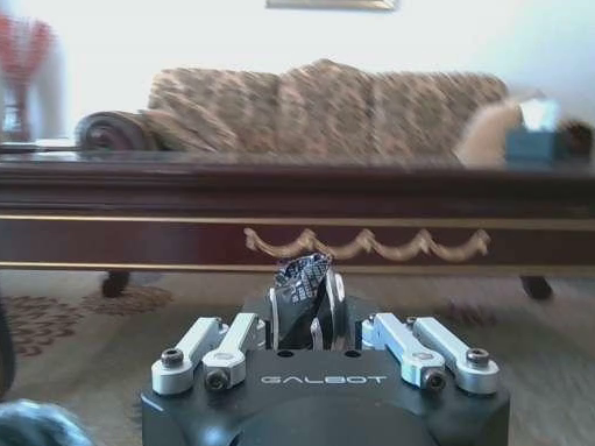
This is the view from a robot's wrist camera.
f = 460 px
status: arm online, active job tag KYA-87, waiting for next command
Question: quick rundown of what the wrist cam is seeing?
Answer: The gripper is in the foreground holding a dark, crinkled item with light markings. Behind it is a dark wooden table with gold trim, with a patterned sofa against a pale wall further back. The floor has a beige patterned carpet.

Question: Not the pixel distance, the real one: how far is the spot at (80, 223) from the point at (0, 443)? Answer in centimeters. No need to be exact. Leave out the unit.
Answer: 46

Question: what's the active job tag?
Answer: KYA-87

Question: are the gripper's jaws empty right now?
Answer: No, there's a dark crinkled item between them.

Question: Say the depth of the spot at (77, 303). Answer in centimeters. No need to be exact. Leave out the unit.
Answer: 150

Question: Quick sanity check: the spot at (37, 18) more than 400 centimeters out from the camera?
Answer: no

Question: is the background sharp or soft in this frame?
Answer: The background is soft and blurry, especially toward the sides.

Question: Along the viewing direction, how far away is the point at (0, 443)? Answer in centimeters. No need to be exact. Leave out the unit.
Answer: 45

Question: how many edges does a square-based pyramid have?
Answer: 8 edges

